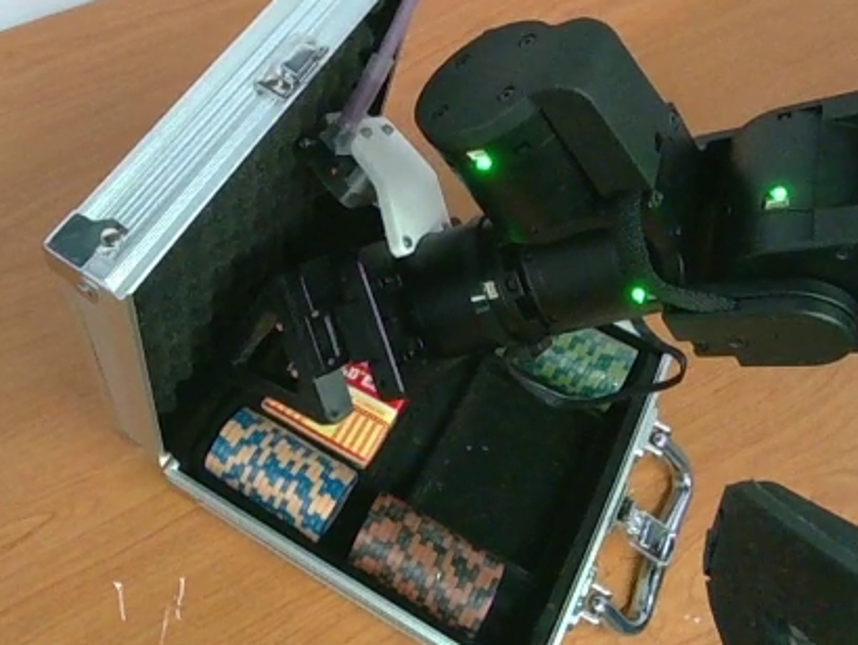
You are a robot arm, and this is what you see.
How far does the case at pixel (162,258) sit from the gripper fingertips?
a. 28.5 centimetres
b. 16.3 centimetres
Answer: b
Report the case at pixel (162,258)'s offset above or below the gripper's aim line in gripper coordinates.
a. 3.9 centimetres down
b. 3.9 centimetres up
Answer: a
